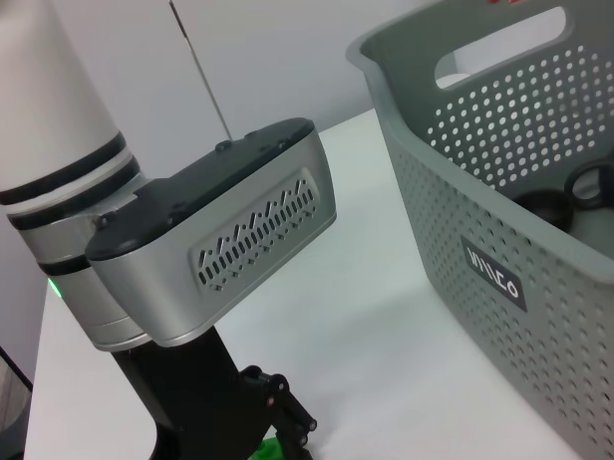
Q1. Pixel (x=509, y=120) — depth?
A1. 47.6cm.

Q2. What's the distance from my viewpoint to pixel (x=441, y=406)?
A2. 37.7cm.

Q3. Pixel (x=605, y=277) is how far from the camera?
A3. 20.5cm.

